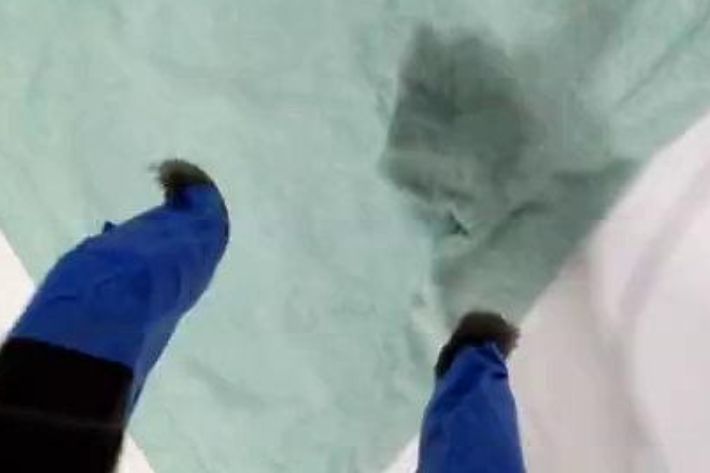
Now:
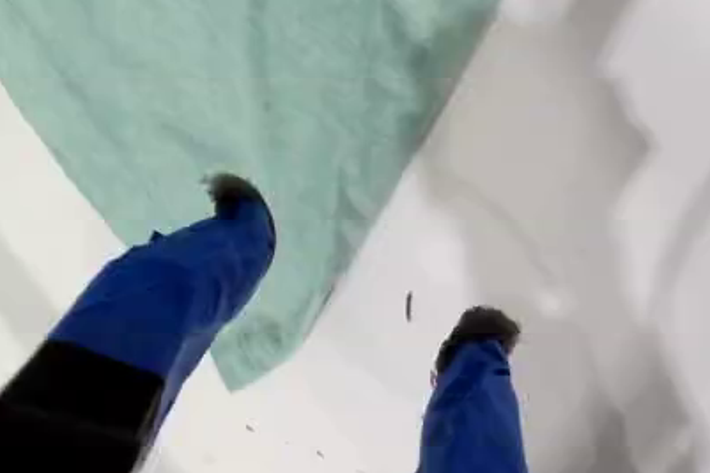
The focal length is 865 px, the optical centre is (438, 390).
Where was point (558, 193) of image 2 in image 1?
[546, 365]
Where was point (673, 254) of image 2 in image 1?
[646, 429]
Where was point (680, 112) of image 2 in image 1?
[659, 314]
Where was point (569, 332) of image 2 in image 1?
out of view
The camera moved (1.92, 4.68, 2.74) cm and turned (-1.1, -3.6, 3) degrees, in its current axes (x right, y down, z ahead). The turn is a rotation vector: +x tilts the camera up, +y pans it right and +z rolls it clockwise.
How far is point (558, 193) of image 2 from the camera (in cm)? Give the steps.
Same point in image 1: (546, 365)
Lens distortion: small
Corrected for the turn = (546, 365) rotated by (1.1, 3.6, -3) degrees = (600, 341)
Parallax in y = 341 - 193 = 148 px
Pixels from centre = 341 - 390 = -49 px
Depth = (focal length · move down - pixels from centre · move ahead) / parallax = (865 · 4.68 - (-49) · 2.74) / 148 = (4048.2 - (-134.26)) / 148 = 4182.46 / 148 = 28.3 cm
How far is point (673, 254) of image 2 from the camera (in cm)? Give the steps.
Same point in image 1: (646, 429)
Lens distortion: small
Corrected for the turn = (646, 429) rotated by (1.1, 3.6, -3) degrees = (706, 400)
Parallax in y = 400 - 254 = 146 px
Pixels from centre = 400 - 390 = 10 px
Depth = (focal length · move down - pixels from centre · move ahead) / parallax = (865 · 4.68 - 10 · 2.74) / 146 = (4048.2 - 27.4) / 146 = 4020.8 / 146 = 27.5 cm
